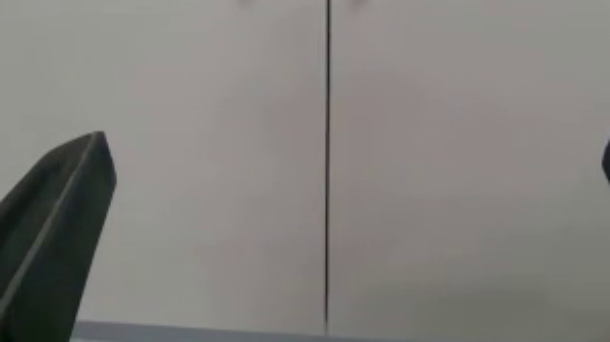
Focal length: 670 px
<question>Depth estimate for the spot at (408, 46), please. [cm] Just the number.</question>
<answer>49.9</answer>
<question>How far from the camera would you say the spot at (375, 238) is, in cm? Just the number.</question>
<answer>62.9</answer>
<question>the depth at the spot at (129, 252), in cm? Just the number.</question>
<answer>67.2</answer>
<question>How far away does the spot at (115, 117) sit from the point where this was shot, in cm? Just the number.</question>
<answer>56.5</answer>
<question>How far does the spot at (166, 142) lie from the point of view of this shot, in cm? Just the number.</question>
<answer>57.8</answer>
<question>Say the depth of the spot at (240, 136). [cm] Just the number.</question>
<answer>56.6</answer>
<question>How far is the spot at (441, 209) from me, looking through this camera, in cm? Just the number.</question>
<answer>59.9</answer>
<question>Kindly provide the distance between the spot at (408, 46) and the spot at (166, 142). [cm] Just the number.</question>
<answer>22.3</answer>
